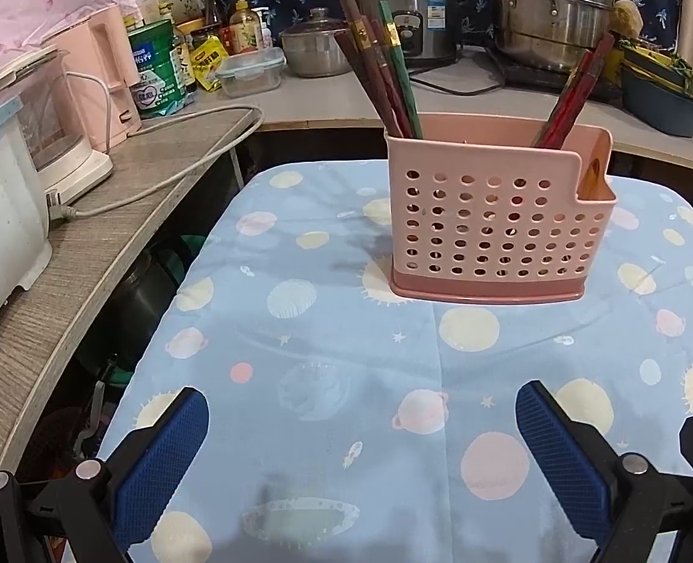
Operator: What is the depth value of the point at (59,263)?
Robot: 12.7 in
Operator: Between the point at (603,210) and the point at (434,10), which is at greater depth?
Robot: The point at (434,10)
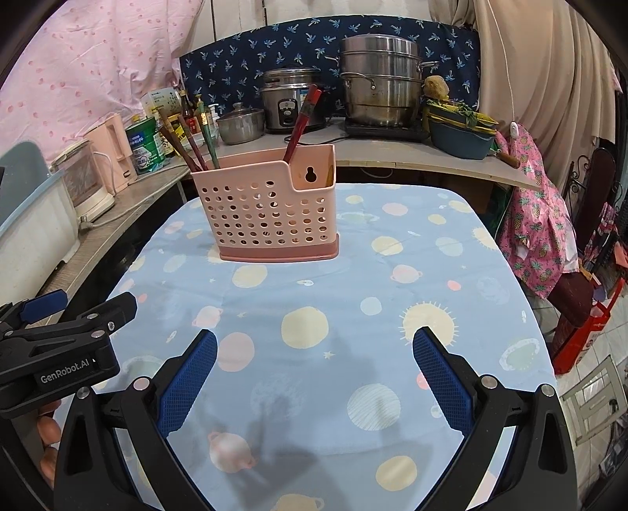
Operator: What is the depth value of the point at (367,141)?
Robot: 27.0 in
Operator: Between the point at (210,399) and the point at (451,171), which is at greater depth?
Robot: The point at (451,171)
